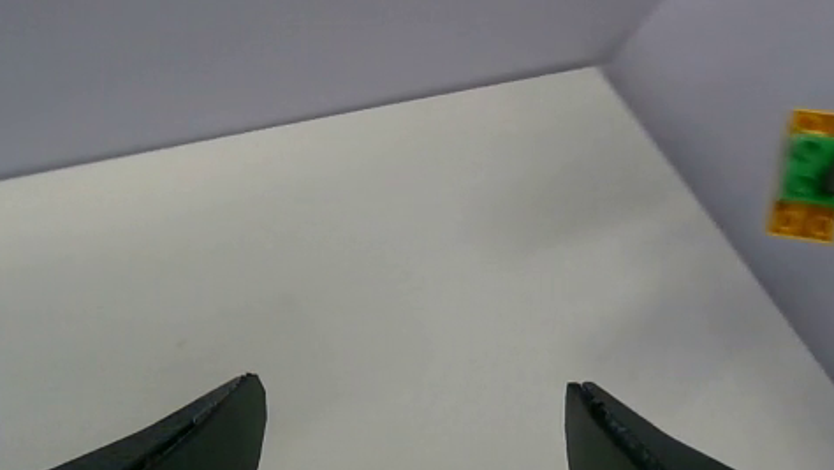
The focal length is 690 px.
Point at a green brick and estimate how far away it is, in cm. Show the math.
Position in the image: (812, 155)
Edge pixels: (815, 203), (823, 137)
Span in pixels = sqrt((823 - 815)^2 + (203 - 137)^2) = 66 px
Actual span: about 3.0 cm
Distance = focal length * actual span / span in pixels = 690 * 3.0 / 66 = 31.4 cm
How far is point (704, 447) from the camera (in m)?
0.62
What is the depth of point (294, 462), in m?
0.44
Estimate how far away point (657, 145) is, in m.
0.85
